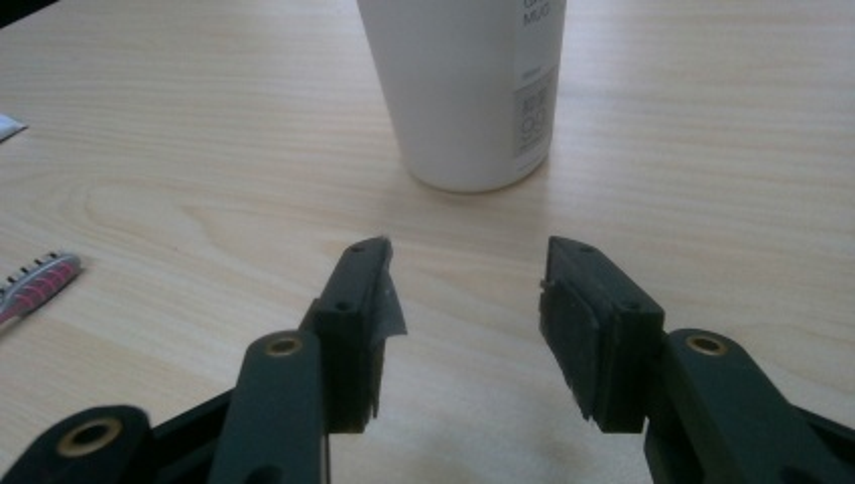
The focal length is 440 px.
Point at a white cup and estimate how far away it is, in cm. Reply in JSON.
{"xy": [466, 53], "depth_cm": 13.9}
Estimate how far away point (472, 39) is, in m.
0.135
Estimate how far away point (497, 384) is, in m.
0.138
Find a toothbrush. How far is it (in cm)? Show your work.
Position in the image: (45, 277)
Endpoints: (23, 266), (47, 301)
Apparent size = √((47 - 23)² + (301 - 266)²) = 42 px
Actual size ≈ 1.8 cm
Depth = focal length × actual size / apparent size = 440 × 1.8 / 42 = 18.9 cm
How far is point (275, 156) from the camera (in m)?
0.237
